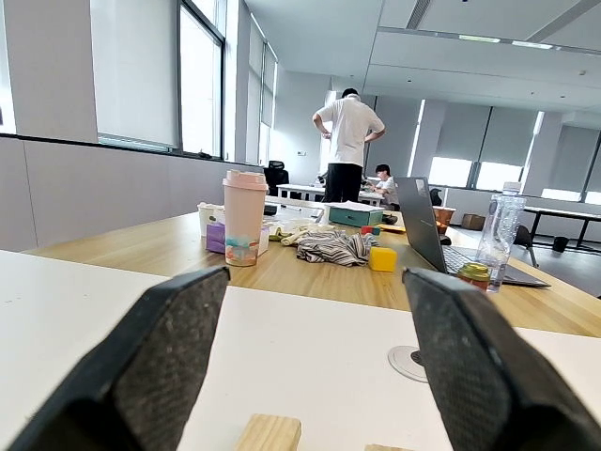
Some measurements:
| the bottle at (505, 207)–the cup at (245, 188) distance | 49.2 centimetres |
| the cup at (245, 188) observed depth | 48.9 centimetres |
| width (the cup at (245, 188)) | 6.5 centimetres |
